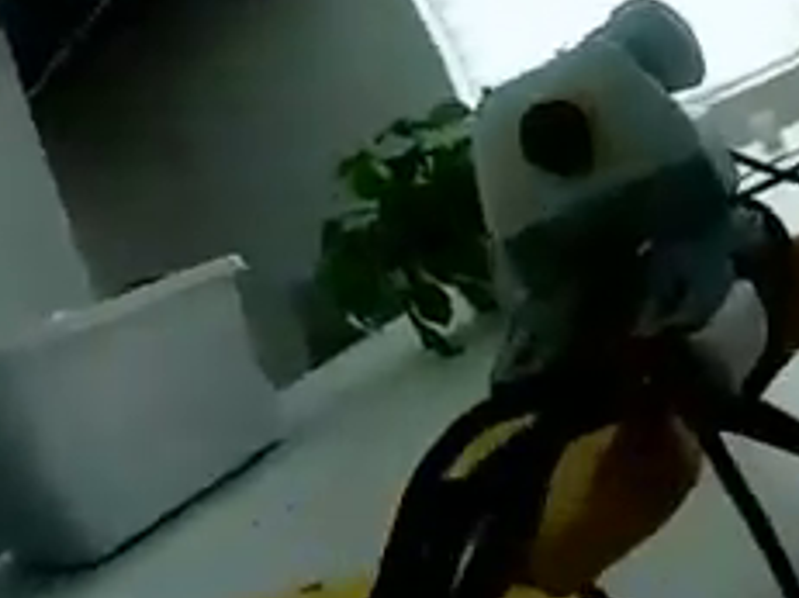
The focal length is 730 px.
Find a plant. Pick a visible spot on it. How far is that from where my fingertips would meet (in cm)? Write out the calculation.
Where the fingertips would meet: at (395, 507), depth ~ 12.4 cm
Plant: at (406, 247), depth ~ 97.0 cm
Ahead = object depth - fingertip depth = 97.0 - 12.4 = 84.6 cm
Right of the fingertips ~ -0.1 cm
Down from the fingertips ~ -2.1 cm
Distance = sqrt(ahead**2 + right**2 + down**2) = sqrt(84.6**2 + (-0.1)**2 + (-2.1)**2) = 84.6 cm
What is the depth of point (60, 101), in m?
4.045
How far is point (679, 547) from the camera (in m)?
0.279
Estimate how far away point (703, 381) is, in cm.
15.0
